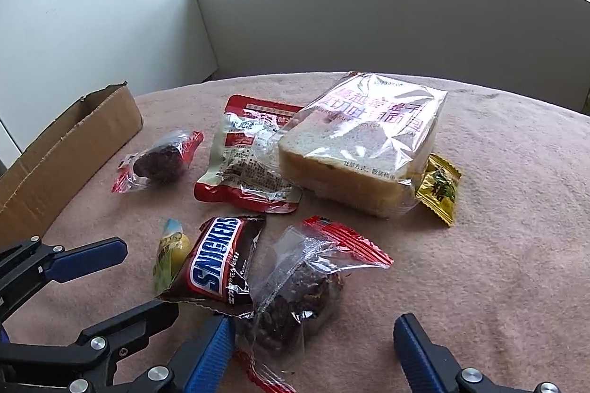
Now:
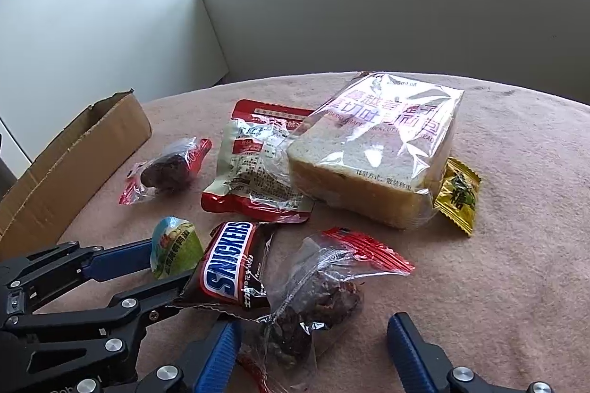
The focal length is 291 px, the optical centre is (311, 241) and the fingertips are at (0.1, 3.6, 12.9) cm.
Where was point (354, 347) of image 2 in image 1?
[341, 326]
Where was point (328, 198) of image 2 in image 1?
[316, 188]
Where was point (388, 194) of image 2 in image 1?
[373, 184]
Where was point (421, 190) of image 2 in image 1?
[404, 181]
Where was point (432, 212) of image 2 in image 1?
[414, 202]
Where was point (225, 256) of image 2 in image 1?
[211, 253]
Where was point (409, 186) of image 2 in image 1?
[393, 177]
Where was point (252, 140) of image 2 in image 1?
[244, 134]
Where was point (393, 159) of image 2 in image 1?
[379, 153]
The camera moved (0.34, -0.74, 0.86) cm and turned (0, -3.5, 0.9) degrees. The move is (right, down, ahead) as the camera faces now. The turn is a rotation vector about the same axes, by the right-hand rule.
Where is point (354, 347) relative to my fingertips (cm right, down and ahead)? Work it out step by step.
Match in image 1: (341, 326)
Lens distortion: too large to triangulate
Depth: about 11.9 cm
Right of the camera: about 1.9 cm
Down from the camera: about 4.6 cm
Offset = (right, down, depth) - fingertips = (1.9, 4.6, 11.9) - (0.1, 3.6, 12.9) = (1.8, 1.0, -1.0) cm
Between the fingers? yes
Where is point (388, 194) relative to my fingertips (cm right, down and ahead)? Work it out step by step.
Match in image 1: (373, 184)
Lens distortion: small
With the camera's turn undone = (373, 184) rotated by (0, 3.5, -0.9) degrees = (391, 182)
Shift in y = 182 - 194 = -12 px
Pixels from centre = 182 - 241 = -59 px
Depth = (focal length * move down - pixels from centre * move ahead) / shift = (291 * (-0.74) - (-59) * 0.86) / (-12) = (-215.34 - (-50.74)) / (-12) = -164.6 / (-12) = 13.7 cm
Right of the camera: about 3.8 cm
Down from the camera: about -2.3 cm
Offset = (right, down, depth) - fingertips = (3.8, -2.3, 13.7) - (0.1, 3.6, 12.9) = (3.7, -5.9, 0.8) cm
Between the fingers? no
